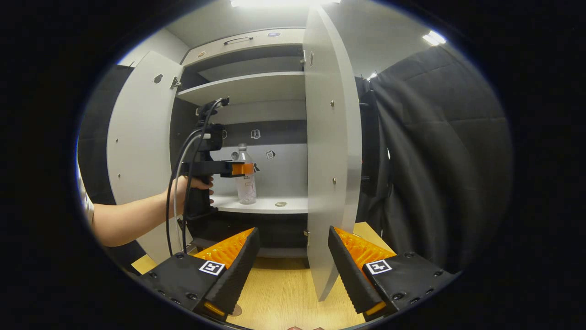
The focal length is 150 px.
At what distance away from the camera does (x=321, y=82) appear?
181mm

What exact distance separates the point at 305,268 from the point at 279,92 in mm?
777

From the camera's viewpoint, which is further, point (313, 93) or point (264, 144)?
point (264, 144)

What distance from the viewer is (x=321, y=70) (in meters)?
0.170

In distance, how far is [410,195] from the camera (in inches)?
24.99

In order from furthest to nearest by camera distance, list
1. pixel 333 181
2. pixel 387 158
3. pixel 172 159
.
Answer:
pixel 387 158 > pixel 172 159 > pixel 333 181

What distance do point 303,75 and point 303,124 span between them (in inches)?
9.80

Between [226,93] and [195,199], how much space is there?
0.410 meters

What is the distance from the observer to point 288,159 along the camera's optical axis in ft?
1.949

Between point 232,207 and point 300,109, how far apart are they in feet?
1.590

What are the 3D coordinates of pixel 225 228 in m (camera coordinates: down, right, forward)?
(0.306, -0.310, 0.564)

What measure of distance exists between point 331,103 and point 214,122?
0.588 metres

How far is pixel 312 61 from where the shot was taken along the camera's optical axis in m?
0.213

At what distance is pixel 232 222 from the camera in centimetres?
61.5

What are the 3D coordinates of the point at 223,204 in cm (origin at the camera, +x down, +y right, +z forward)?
(12.6, -21.8, 40.4)

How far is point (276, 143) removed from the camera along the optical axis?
58.2 cm

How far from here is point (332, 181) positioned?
173mm

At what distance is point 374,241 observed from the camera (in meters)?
0.567

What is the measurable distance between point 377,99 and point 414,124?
16.37 inches

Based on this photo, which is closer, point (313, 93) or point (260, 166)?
point (313, 93)

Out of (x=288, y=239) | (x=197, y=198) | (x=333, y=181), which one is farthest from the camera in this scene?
(x=288, y=239)

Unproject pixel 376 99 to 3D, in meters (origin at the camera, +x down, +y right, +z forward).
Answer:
(-0.598, 0.631, 0.864)

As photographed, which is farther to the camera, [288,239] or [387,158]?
[387,158]
